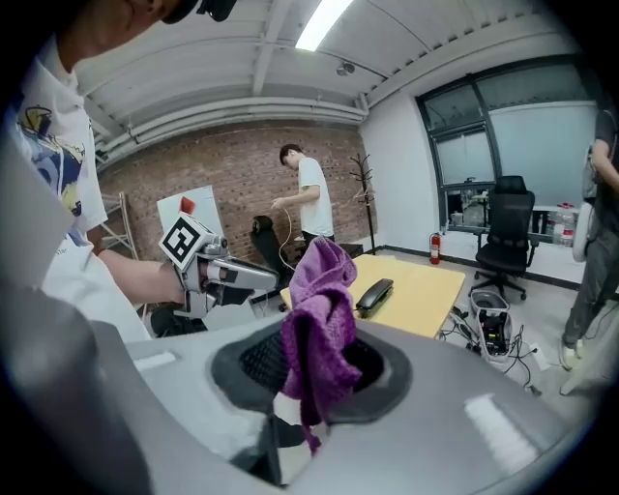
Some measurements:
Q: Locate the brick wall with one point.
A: (192, 163)
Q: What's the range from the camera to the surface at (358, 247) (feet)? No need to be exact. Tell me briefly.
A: Close to 6 ft.
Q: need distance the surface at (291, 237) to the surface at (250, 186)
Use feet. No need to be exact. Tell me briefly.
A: roughly 3 ft
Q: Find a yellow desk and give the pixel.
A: (426, 287)
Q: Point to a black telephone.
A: (378, 286)
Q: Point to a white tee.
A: (320, 215)
